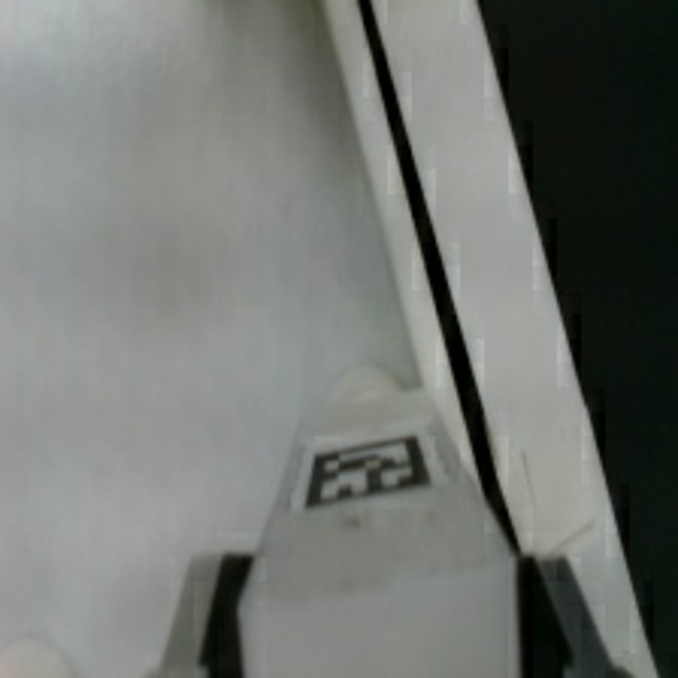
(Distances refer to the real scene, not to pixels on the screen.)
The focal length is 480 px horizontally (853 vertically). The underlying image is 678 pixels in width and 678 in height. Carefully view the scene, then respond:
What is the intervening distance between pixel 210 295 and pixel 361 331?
0.048 meters

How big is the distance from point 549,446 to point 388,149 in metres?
0.054

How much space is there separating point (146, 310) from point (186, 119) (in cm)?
3.7

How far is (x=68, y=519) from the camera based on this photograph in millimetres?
164

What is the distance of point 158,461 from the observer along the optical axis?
0.519 ft

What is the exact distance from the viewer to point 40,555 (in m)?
0.167

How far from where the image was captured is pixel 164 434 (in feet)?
0.516

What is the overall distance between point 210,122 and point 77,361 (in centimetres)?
6.4

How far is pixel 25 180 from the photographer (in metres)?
0.156

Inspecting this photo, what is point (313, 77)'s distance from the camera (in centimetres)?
14.0

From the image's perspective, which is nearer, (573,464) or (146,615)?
(573,464)

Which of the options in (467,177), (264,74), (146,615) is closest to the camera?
(467,177)

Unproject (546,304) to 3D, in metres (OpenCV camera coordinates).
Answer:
(0.046, -0.004, 0.109)

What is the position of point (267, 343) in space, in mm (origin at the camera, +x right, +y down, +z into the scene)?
(-24, 2, 149)

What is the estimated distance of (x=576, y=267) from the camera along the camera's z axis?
0.437ft

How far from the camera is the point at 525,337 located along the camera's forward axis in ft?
0.363

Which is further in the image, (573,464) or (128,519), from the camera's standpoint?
(128,519)

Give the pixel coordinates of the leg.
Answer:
(370,485)
